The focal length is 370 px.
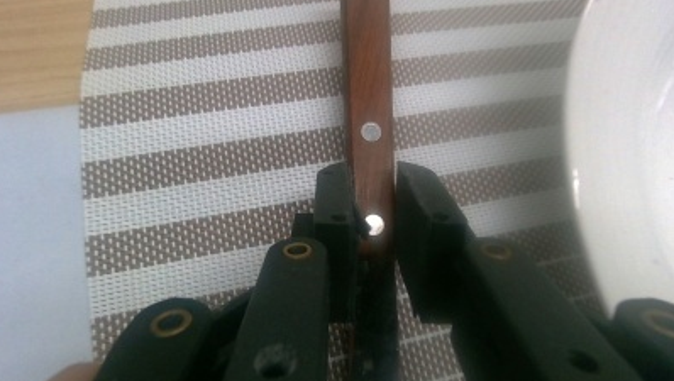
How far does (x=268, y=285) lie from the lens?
0.065 m

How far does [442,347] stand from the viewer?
0.110 metres

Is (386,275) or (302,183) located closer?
(386,275)

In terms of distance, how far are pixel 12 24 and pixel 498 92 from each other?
183 millimetres

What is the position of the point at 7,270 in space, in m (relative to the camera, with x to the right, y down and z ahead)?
(-0.094, 0.023, 0.103)

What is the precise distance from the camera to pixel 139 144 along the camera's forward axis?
116 millimetres

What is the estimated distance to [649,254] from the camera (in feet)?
0.314

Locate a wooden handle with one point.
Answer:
(366, 95)

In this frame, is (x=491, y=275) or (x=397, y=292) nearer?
(x=491, y=275)

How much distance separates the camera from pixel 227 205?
11.4 cm

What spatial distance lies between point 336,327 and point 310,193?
4.3 cm

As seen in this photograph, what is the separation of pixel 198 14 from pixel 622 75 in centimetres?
14.0

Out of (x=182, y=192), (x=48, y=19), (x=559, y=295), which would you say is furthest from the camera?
(x=48, y=19)

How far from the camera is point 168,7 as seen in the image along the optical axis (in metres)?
0.135

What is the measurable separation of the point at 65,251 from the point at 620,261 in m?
0.150

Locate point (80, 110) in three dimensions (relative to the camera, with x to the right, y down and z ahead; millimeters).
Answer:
(-83, -26, 117)

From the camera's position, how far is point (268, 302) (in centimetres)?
6.1

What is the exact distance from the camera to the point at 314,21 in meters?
0.136
